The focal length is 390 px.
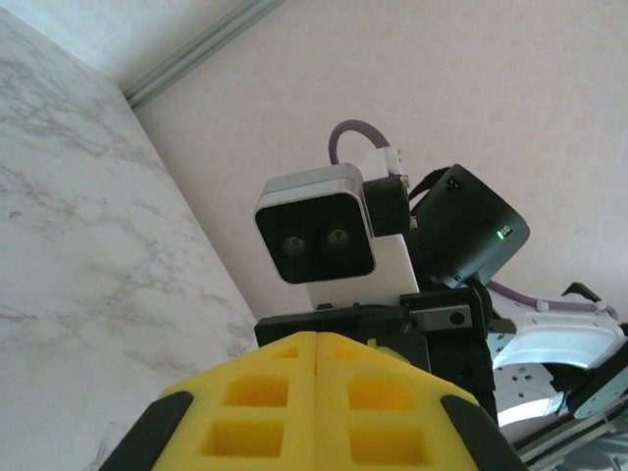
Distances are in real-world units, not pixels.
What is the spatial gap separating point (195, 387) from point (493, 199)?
0.660 feet

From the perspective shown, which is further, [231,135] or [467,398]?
[231,135]

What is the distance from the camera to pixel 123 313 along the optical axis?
396 millimetres

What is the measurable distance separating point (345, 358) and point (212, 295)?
56.5 cm

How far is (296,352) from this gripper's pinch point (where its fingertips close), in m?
0.015

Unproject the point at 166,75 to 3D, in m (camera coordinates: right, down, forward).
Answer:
(-0.316, -0.343, 0.823)

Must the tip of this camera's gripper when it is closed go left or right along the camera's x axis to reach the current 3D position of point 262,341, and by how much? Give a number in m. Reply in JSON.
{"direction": "left", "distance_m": 0.024}

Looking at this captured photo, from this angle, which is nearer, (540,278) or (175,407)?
(175,407)

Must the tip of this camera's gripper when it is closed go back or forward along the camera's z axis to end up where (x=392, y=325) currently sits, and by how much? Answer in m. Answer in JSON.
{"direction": "forward", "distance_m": 0.055}

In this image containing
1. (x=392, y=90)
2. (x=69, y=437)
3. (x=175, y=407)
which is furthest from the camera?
(x=392, y=90)

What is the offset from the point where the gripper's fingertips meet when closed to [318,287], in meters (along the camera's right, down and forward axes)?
(0.002, -0.006, 0.078)

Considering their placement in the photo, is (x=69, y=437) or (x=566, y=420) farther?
(x=566, y=420)

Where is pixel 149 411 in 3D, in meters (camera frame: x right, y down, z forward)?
(-0.026, 0.028, 0.060)

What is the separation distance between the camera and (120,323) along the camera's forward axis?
0.382 m

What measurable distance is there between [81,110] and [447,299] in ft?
2.074

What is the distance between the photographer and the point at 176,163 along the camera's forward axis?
83.2 cm

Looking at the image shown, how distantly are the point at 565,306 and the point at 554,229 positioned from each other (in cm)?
42.3

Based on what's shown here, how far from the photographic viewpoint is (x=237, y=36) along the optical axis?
828mm

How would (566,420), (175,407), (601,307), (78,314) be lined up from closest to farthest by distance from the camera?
(175,407), (78,314), (601,307), (566,420)

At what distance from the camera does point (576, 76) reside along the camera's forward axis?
2.378 feet

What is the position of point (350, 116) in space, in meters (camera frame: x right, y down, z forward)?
(0.078, -0.240, 0.783)

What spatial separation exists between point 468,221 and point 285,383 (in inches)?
7.04

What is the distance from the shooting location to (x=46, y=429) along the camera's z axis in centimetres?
25.6

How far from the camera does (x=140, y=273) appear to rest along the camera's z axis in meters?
0.471

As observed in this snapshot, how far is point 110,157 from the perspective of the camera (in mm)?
580

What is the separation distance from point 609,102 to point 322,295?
818 millimetres

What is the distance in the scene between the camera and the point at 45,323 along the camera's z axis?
11.98 inches
